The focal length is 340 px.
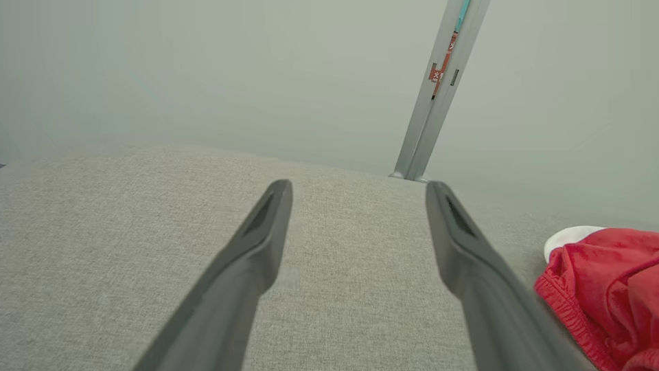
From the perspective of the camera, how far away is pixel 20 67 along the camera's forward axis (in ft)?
2.271

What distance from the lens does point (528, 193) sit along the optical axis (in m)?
0.824

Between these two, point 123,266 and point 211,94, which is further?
point 211,94

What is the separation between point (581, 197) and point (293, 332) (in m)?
0.907

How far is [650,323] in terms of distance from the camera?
0.705 ft

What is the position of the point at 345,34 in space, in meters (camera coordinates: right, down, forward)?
(0.033, -0.300, 0.650)

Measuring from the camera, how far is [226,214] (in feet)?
1.077

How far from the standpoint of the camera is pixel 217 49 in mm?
669

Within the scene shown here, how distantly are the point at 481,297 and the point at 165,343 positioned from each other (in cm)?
6.2

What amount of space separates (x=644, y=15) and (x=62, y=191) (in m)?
1.009

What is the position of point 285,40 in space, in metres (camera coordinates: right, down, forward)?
(-0.085, -0.290, 0.658)

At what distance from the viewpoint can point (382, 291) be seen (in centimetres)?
27.6

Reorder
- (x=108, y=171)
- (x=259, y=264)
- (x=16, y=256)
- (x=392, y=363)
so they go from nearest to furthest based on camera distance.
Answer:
(x=259, y=264) < (x=392, y=363) < (x=16, y=256) < (x=108, y=171)

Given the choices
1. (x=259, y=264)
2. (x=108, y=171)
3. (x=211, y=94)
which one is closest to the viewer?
(x=259, y=264)

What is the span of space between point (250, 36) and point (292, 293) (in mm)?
562

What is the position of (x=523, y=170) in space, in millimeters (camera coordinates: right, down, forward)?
(476, -39, 793)

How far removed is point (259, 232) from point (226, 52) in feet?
2.219

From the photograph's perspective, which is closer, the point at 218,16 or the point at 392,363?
the point at 392,363

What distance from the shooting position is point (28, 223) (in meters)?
0.281

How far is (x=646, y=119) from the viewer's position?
0.724 m

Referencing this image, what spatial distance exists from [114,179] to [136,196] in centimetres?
4.4

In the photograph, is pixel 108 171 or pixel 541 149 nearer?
pixel 108 171

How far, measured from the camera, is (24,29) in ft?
2.149
